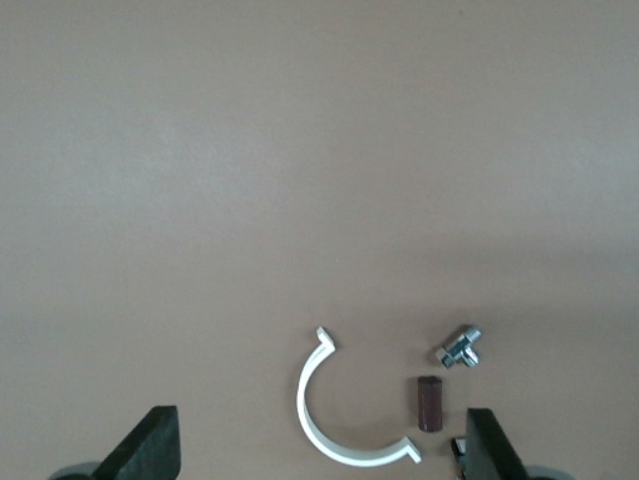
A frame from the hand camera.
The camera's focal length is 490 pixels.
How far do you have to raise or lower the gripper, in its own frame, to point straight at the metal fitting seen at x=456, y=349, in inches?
down: 3.6
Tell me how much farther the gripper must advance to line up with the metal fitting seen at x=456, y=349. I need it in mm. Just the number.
407
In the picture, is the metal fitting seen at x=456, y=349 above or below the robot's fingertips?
above
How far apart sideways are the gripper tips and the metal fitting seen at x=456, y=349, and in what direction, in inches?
right: 5.2
